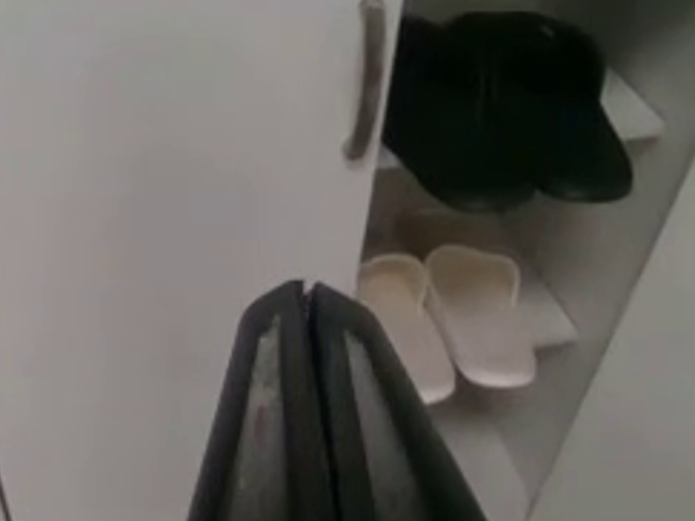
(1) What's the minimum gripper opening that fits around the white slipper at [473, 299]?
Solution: 7.8 cm
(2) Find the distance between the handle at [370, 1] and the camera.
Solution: 50.7 cm
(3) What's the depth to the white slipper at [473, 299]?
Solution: 91.5 cm
